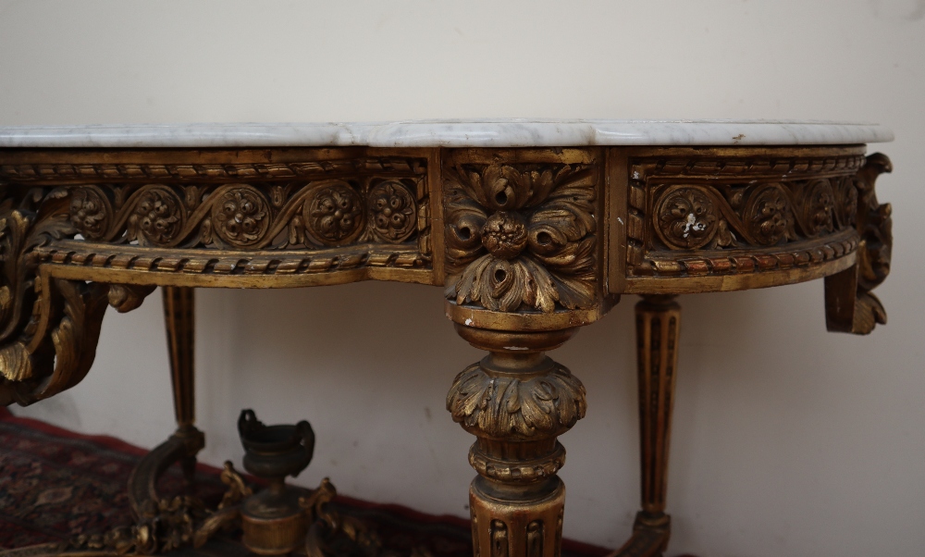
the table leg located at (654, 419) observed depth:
134.7 cm
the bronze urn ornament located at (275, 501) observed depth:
139.1 cm
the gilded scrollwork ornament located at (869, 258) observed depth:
113.5 cm
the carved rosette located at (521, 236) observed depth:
88.3 cm
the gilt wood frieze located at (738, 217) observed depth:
92.3 cm
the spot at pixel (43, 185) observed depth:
102.2 cm
